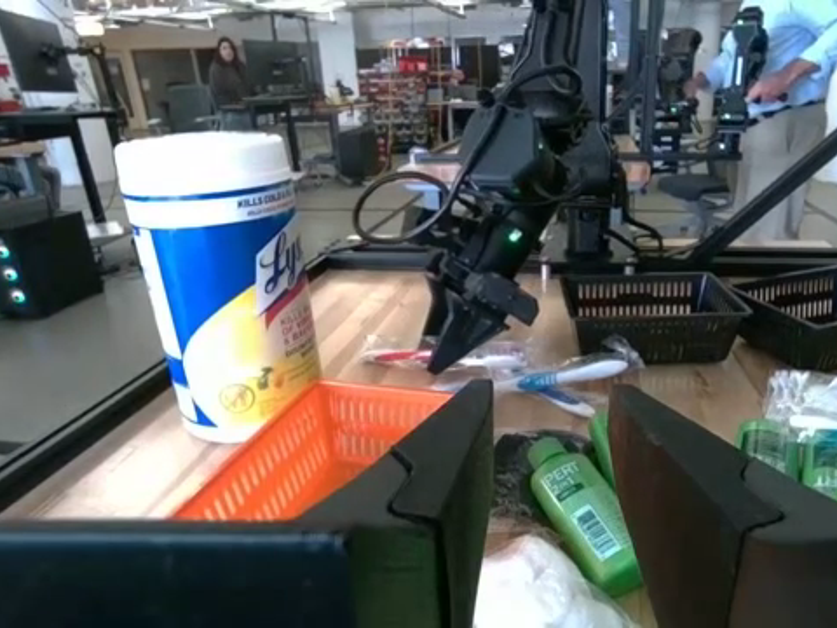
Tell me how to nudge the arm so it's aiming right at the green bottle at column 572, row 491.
right: 0.029 m and down: 0.142 m

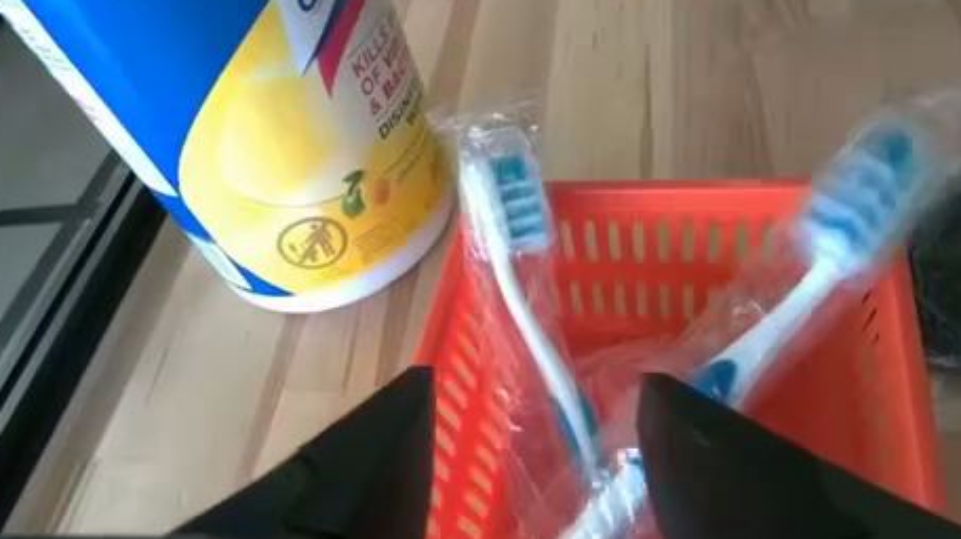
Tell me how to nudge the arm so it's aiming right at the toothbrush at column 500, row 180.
left: 0.004 m and up: 0.020 m

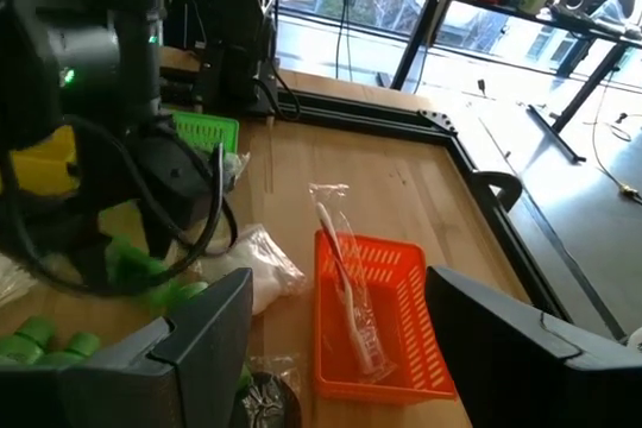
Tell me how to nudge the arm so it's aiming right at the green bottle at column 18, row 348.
left: 0.215 m and down: 0.127 m

